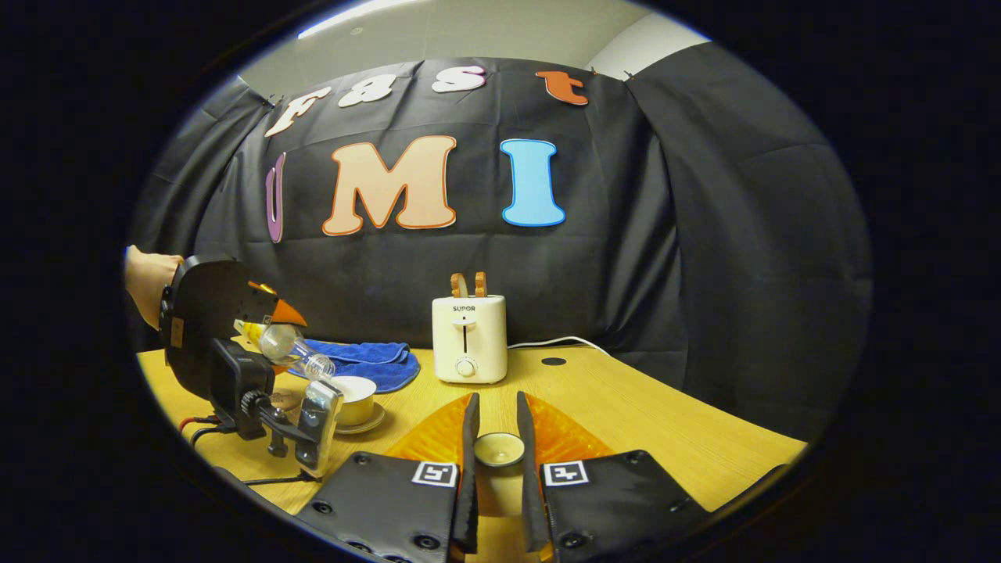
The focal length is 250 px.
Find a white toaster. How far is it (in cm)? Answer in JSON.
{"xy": [467, 317], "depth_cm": 42.0}
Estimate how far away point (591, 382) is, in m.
0.404
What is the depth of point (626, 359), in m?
0.696
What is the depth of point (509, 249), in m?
0.659
